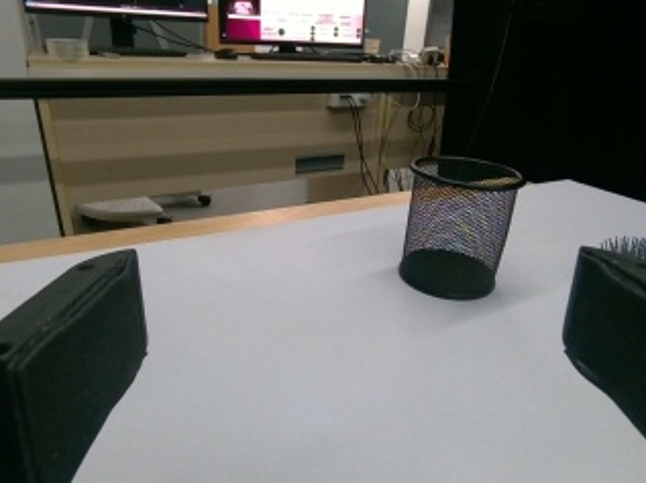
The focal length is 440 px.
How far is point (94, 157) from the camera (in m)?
1.340
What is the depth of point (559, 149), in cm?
151.4
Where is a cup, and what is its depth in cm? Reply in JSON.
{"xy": [463, 192], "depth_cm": 32.1}
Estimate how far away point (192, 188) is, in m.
1.526
